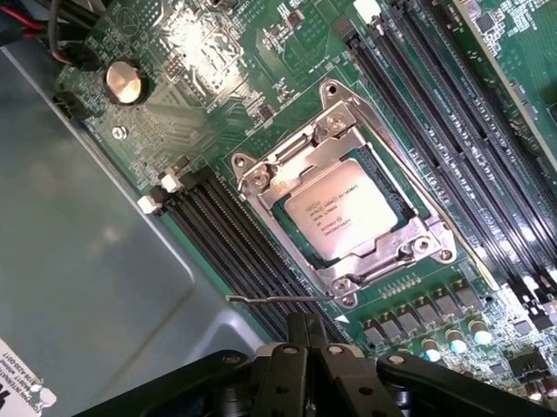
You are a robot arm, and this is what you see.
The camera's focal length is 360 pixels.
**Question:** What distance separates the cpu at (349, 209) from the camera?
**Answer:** 0.167 meters

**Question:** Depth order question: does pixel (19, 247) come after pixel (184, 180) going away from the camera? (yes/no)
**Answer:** no

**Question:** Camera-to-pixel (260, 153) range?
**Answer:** 0.177 meters

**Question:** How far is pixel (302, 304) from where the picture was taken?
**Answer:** 0.201 meters

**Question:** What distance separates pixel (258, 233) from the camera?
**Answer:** 0.191 meters

